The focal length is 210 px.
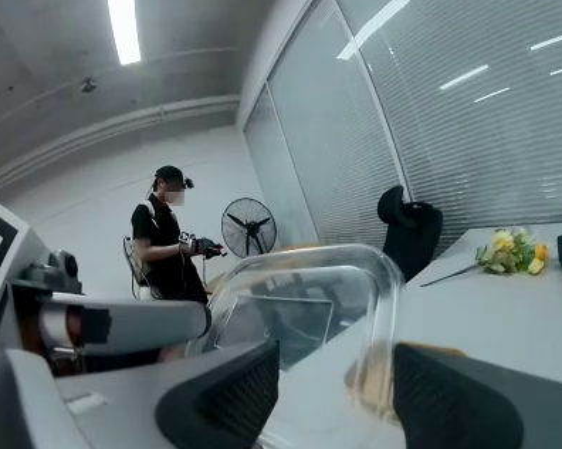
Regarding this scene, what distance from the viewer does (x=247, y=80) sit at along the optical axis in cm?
222.0

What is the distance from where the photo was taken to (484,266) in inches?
13.85

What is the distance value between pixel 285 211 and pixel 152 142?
1.98 m

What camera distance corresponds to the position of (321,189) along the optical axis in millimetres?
1634

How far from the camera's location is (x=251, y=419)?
6.8cm

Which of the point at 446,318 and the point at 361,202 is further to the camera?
the point at 361,202

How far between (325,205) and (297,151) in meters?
0.53

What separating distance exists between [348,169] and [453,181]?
2.196ft

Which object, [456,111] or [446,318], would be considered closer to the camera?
[446,318]

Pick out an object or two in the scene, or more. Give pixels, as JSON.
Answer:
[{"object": "clear plastic lid", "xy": [305, 338]}]

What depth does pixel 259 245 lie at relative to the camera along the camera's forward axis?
8.570 ft

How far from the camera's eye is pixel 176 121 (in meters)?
2.74

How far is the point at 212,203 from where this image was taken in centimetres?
273.6

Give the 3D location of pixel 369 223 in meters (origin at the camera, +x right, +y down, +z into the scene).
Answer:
(0.547, -0.010, 1.253)

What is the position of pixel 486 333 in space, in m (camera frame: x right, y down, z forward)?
(0.321, 0.176, 0.217)

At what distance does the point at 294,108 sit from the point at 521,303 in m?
1.79

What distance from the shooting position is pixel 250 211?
8.457 ft
